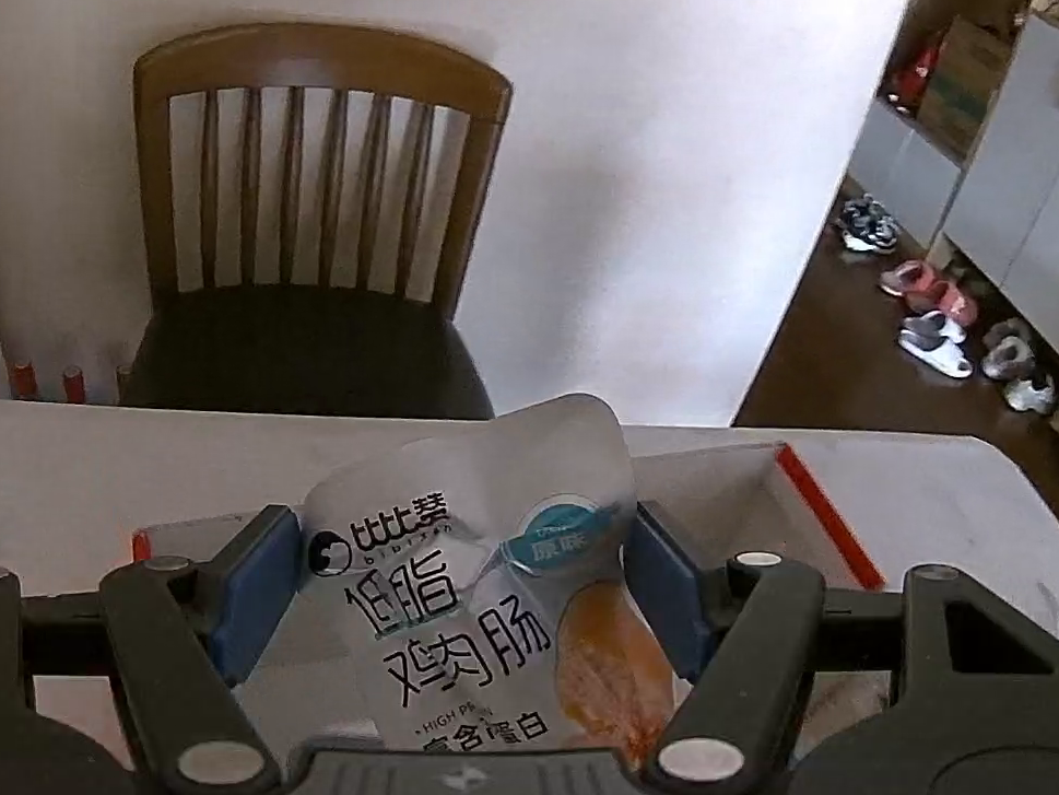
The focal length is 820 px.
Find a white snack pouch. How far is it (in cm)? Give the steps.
Pixel: (468, 561)
Edge pixels: (338, 630), (620, 576)
Span in the image = sqrt((620 - 338)^2 + (630 - 576)^2) = 287 px
Physical span: about 5.0 cm
Distance = focal length * physical span / span in the image = 820 * 5.0 / 287 = 14.3 cm
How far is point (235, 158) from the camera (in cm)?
100.2
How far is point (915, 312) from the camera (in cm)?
221.5
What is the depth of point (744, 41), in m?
1.030
